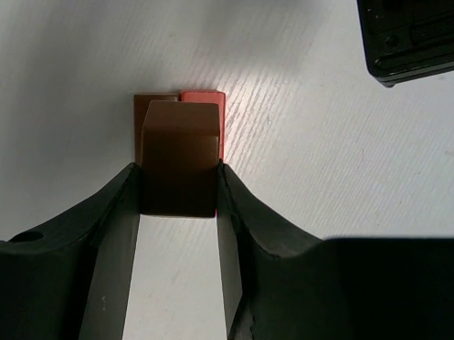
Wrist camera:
Say which is more distant from the camera: the brown block at <181, 132> or the red block at <187, 94>.
1) the red block
2) the brown block
-> 1) the red block
Let me know the length of the brown block at <181, 132>.
1) 14.9 cm
2) 4.8 cm
3) 8.5 cm
-> 2) 4.8 cm
How wide is the brown block at <181, 132>, so I know how far to open the claw?
1) 5.6 cm
2) 10.6 cm
3) 3.0 cm
-> 3) 3.0 cm
